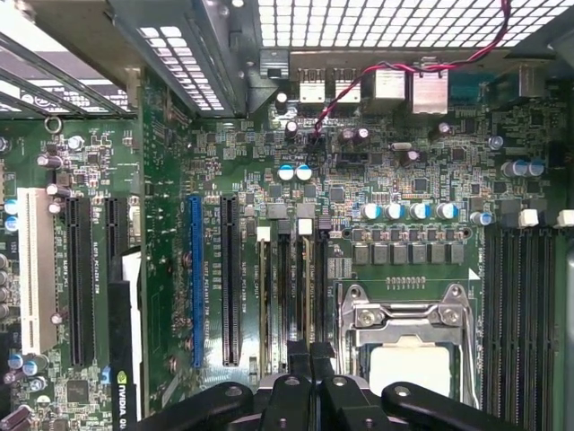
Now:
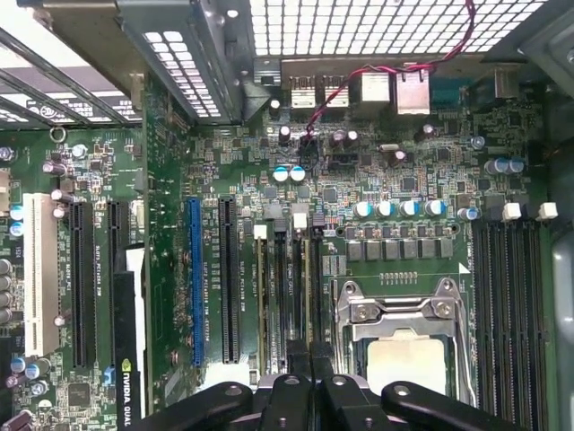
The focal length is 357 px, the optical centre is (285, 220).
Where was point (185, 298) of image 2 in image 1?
[184, 301]
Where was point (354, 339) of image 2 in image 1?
[358, 345]
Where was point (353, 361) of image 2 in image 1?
[356, 366]
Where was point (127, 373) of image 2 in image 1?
[123, 385]
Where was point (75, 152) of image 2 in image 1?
[72, 143]
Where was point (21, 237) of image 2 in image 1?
[16, 232]
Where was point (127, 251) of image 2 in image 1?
[124, 258]
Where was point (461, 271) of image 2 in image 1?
[471, 277]
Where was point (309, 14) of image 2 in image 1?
[322, 5]
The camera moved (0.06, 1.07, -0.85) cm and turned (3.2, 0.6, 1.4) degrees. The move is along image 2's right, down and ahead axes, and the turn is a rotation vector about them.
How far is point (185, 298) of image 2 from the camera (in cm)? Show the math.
Same point in image 1: (184, 301)
Lens distortion: small
Without the rotation = (184, 301) rotated by (-3.2, -0.6, -1.4) degrees = (181, 325)
Disparity in y = 325 - 298 = 27 px
Pixels from centre = 325 - 220 = 105 px
Depth = (focal length · move down - pixels from centre · move ahead) / disparity = (357 · 1.07 - 105 · (-0.85)) / 27 = (381.99 - (-89.25)) / 27 = 471.24 / 27 = 17.5 cm
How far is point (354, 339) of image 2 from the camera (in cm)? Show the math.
Same point in image 1: (358, 345)
Lens distortion: small
Without the rotation = (358, 345) rotated by (-3.2, -0.6, -1.4) degrees = (359, 366)
Disparity in y = 366 - 339 = 27 px
Pixels from centre = 366 - 220 = 146 px
Depth = (focal length · move down - pixels from centre · move ahead) / disparity = (357 · 1.07 - 146 · (-0.85)) / 27 = (381.99 - (-124.1)) / 27 = 506.09 / 27 = 18.7 cm
